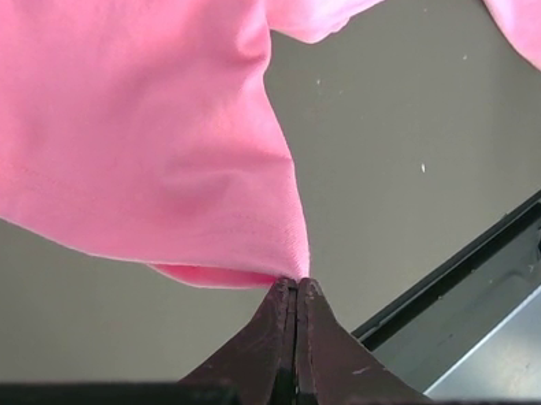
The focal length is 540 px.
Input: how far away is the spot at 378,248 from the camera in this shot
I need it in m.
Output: 0.434 m
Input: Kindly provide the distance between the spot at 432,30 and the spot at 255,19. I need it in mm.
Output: 194 mm
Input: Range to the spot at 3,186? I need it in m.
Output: 0.214 m
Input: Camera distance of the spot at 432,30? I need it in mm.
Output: 375 mm
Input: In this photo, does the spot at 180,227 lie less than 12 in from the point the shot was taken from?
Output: Yes
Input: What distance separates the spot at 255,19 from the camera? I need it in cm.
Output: 22.9 cm
